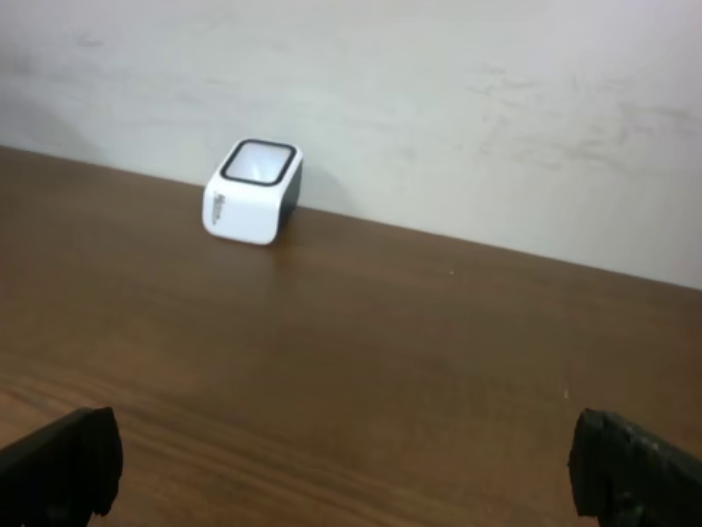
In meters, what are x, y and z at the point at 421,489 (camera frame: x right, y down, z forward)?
(0.043, 0.137, 0.289)

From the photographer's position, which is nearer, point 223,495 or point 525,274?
point 223,495

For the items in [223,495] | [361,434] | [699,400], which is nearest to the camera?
[223,495]

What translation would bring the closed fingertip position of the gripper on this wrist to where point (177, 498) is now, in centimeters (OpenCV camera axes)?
(-9.4, 9.7, 16.7)

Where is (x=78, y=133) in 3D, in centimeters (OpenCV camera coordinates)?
(-41.2, -19.5, 70.0)

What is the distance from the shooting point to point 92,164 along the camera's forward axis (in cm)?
70.5

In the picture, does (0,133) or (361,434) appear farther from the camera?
(0,133)

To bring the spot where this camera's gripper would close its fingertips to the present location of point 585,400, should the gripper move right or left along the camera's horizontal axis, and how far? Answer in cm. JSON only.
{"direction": "right", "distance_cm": 18.9}

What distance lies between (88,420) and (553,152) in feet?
1.870

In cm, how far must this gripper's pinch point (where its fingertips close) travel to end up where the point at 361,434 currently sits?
24.0

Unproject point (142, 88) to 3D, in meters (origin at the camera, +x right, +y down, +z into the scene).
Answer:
(-0.288, -0.241, 0.643)

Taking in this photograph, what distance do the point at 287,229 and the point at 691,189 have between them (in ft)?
1.528

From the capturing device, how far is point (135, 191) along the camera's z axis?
63.6cm

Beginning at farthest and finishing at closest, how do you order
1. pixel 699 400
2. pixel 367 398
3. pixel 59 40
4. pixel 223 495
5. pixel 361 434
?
1. pixel 59 40
2. pixel 699 400
3. pixel 367 398
4. pixel 361 434
5. pixel 223 495

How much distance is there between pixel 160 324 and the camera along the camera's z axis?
396 millimetres

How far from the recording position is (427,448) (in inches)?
12.47

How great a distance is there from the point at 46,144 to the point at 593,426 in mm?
848

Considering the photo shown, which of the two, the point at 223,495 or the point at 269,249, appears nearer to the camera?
the point at 223,495

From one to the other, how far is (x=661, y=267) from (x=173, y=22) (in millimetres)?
680

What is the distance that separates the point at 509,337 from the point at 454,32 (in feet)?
1.103

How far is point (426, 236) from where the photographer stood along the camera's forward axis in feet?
2.043

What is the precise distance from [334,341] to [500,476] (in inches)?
6.49

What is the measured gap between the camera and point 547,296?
52.1cm

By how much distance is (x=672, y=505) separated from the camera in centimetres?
7.0

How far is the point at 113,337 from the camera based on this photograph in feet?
1.226

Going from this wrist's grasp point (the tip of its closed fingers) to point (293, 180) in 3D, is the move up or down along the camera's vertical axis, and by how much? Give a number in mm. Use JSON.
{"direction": "up", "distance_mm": 132}

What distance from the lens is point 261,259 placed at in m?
0.515
